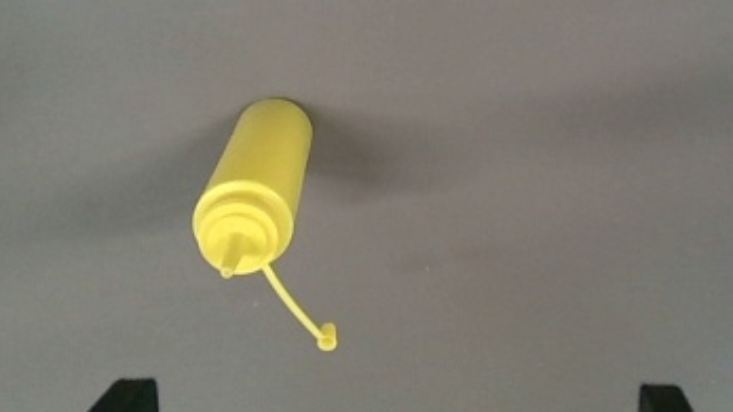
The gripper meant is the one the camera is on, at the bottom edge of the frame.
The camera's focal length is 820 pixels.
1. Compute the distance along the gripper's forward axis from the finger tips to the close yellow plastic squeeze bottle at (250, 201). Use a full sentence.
The along-axis distance from the fingertips to the close yellow plastic squeeze bottle at (250, 201) works out to 21.2 cm.
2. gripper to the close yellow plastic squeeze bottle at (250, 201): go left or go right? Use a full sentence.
In this image, the close yellow plastic squeeze bottle at (250, 201) sits on the gripper's left.
